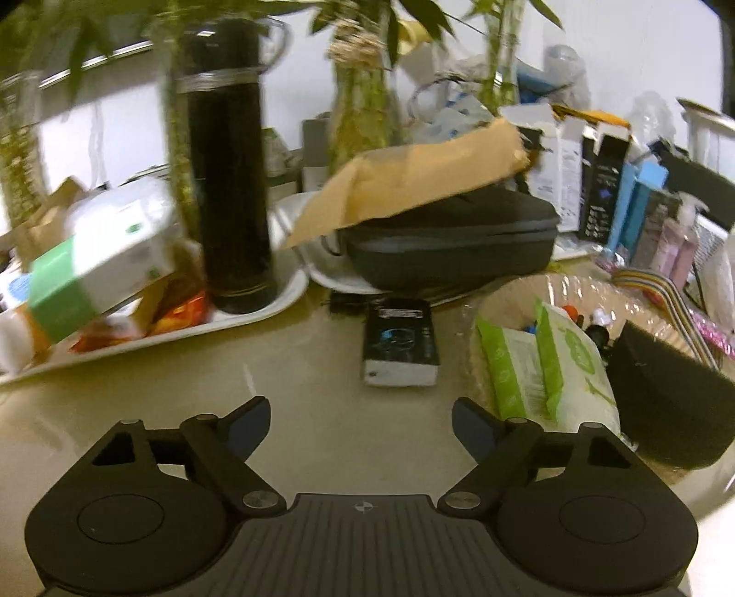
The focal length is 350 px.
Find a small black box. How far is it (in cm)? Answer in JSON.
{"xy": [398, 342], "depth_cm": 21.4}
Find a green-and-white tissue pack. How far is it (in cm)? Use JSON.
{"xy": [92, 271], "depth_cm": 18.8}
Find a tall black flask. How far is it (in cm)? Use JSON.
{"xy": [230, 193], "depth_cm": 21.9}
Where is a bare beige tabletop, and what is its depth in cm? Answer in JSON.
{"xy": [322, 427], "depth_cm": 19.2}
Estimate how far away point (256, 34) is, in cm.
15.8
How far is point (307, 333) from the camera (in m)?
0.258
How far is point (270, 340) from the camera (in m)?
0.251
